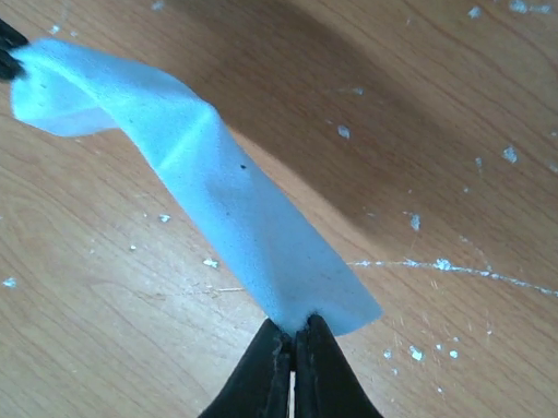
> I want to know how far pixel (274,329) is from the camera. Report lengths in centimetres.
8.6 centimetres
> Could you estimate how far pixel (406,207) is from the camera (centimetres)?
17.9 centimetres
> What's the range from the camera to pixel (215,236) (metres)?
0.106 metres
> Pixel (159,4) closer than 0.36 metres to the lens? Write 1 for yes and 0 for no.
1
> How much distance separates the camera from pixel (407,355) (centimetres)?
18.4 centimetres
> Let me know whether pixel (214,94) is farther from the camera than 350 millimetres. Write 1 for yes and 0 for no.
0
